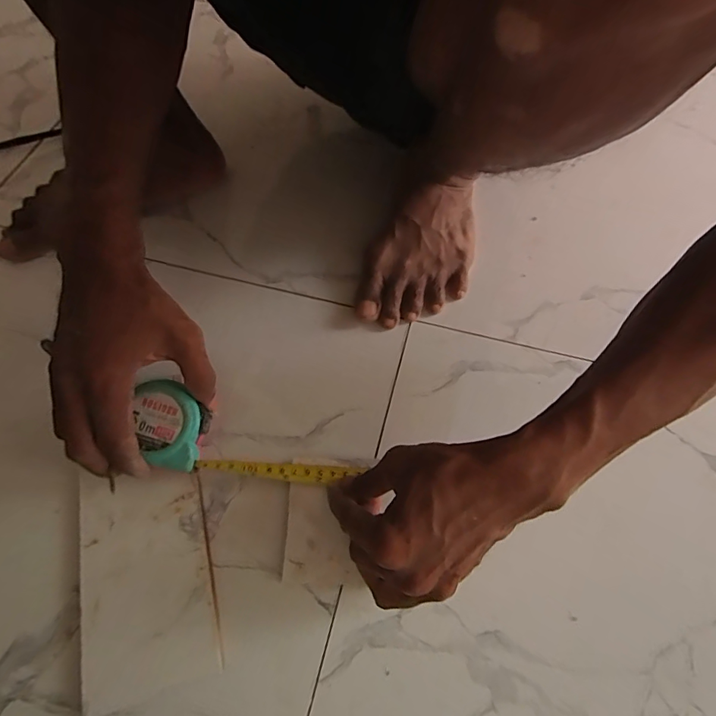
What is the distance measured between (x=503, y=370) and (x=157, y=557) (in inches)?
12.74

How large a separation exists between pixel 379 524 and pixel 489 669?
5.66 inches

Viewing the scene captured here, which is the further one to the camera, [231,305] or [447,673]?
[231,305]

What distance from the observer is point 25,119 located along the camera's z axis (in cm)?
55.7

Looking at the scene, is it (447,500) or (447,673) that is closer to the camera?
(447,500)

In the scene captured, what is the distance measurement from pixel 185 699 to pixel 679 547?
0.374 meters

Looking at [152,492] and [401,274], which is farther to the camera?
[401,274]

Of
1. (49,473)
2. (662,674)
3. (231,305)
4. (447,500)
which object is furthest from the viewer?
(231,305)

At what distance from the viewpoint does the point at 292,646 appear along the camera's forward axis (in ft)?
0.968

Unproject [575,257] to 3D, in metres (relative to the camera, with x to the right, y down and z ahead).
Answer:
(0.232, -0.107, 0.452)

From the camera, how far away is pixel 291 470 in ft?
1.103

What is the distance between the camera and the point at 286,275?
0.437m

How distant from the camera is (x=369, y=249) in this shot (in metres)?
0.424

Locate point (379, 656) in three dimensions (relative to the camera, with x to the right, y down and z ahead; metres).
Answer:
(0.015, 0.206, 0.293)

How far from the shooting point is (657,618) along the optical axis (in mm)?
306

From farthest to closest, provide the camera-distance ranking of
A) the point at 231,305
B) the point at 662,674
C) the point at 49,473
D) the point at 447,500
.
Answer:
the point at 231,305 → the point at 49,473 → the point at 662,674 → the point at 447,500

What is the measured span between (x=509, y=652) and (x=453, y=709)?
0.053 meters

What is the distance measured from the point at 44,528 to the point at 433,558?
303mm

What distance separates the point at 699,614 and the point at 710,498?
8.8cm

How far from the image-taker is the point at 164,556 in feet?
1.022

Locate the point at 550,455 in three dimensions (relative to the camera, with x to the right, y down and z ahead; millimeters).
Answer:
(108, 55, 238)

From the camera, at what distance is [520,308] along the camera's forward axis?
42.2 cm

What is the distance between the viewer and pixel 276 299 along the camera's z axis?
0.425 metres
